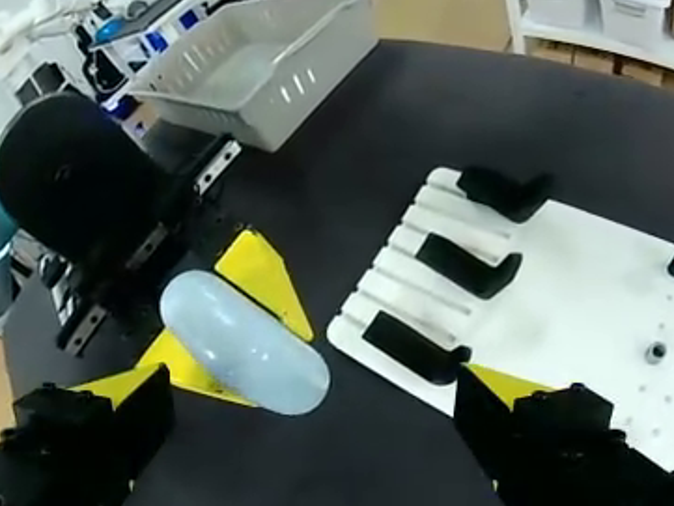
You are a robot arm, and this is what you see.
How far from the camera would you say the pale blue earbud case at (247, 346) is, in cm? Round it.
That's 10 centimeters.

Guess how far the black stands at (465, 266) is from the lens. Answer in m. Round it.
Around 0.23 meters.

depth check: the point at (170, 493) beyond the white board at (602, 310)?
yes

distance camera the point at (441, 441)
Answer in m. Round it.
Estimated at 0.20 meters.

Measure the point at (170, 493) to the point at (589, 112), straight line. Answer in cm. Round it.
Straight line: 46 centimeters.

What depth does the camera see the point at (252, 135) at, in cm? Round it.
Estimated at 39 centimeters.

